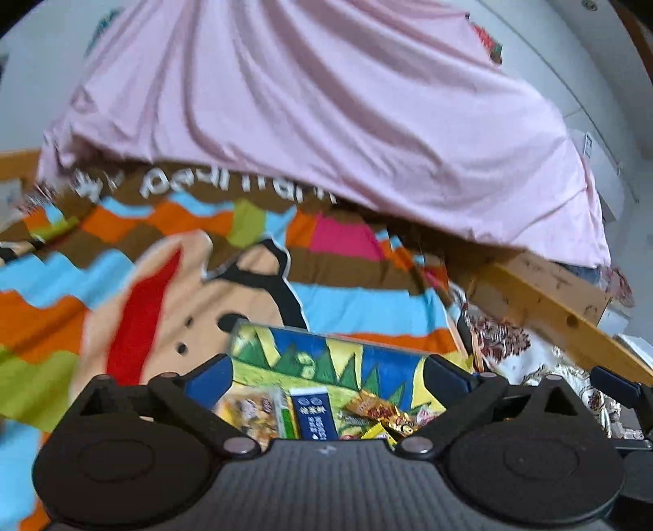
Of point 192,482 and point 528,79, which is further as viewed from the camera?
point 528,79

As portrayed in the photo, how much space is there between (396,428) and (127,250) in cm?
38.7

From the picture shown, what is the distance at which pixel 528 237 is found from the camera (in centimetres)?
62.4

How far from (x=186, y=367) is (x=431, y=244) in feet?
2.330

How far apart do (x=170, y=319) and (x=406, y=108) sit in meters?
0.604

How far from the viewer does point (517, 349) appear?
0.487m

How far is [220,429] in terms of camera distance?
0.065 meters

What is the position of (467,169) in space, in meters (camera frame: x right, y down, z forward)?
(0.302, -0.250, 0.580)

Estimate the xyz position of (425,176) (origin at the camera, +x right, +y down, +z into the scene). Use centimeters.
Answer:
(20.5, -22.8, 59.4)

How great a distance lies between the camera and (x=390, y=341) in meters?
0.474

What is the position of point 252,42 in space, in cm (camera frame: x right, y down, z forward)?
(-18.3, -57.5, 53.4)

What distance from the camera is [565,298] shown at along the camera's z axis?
1.662 ft

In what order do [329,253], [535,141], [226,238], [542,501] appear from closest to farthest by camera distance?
[542,501]
[226,238]
[329,253]
[535,141]

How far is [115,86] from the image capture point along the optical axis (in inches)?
17.37

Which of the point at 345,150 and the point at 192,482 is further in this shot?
the point at 345,150

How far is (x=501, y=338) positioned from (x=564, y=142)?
593 mm

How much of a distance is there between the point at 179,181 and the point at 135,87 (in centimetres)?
33.2

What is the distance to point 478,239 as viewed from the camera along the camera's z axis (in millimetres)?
646

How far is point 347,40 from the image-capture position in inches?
21.25

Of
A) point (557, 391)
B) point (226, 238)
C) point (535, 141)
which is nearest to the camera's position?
point (557, 391)

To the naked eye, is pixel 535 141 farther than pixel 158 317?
Yes

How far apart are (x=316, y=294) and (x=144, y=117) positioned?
0.586m

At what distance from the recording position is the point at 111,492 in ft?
0.115
